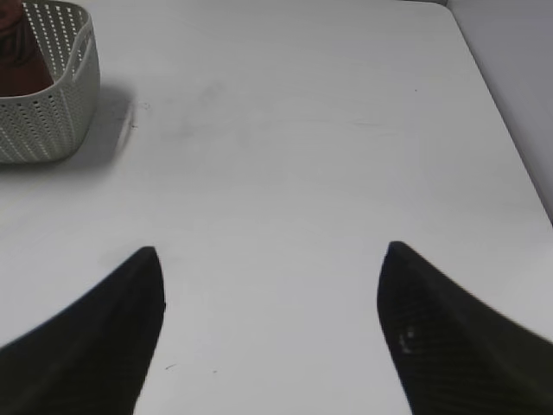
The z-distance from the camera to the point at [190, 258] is 344 millimetres.
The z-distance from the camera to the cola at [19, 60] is 342 millimetres.
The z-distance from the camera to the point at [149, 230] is 358 millimetres.
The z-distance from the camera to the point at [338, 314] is 320 millimetres.
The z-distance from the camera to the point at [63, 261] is 336 millimetres.
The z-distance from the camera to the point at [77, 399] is 69 millimetres.
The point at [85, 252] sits 343 millimetres from the camera.
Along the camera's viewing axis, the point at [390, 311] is 113 millimetres out.
